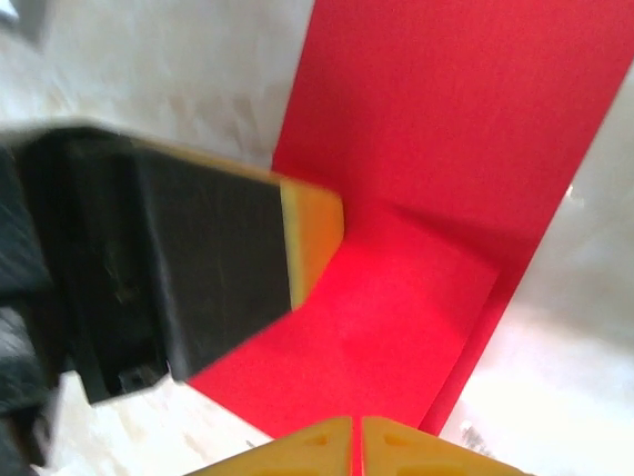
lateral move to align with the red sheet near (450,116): Right 3 cm.
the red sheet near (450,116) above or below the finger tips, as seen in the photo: Above.
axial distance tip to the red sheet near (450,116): 6 cm.
